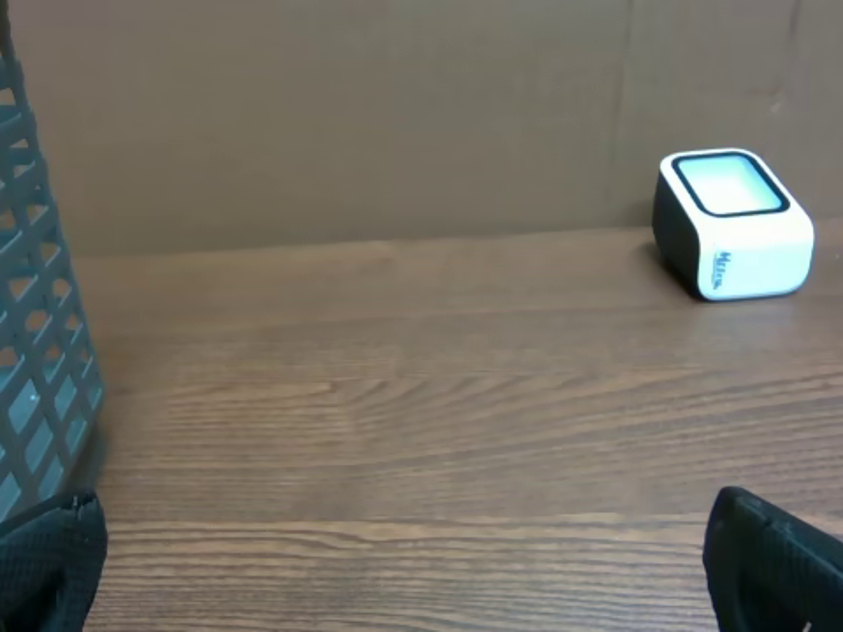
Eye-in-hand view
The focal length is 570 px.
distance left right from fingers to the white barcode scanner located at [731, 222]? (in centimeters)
26 cm right
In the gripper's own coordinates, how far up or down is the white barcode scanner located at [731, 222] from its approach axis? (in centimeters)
6 cm down
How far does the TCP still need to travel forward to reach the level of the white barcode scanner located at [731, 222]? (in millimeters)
approximately 359 mm
